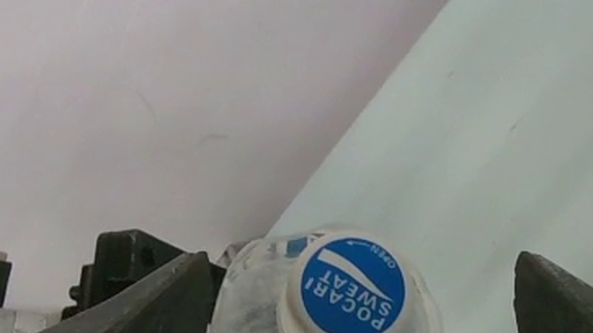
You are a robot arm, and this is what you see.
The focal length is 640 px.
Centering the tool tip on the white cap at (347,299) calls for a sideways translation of 0.4 centimeters left.
